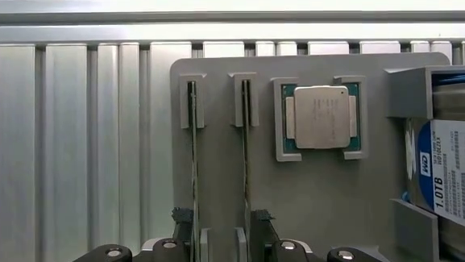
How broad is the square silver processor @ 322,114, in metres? About 0.039 m.
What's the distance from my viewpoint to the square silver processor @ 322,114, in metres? About 0.218 m.
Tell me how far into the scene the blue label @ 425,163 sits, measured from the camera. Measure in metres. About 0.205 m.
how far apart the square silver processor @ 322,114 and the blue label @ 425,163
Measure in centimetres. About 7.1 cm.
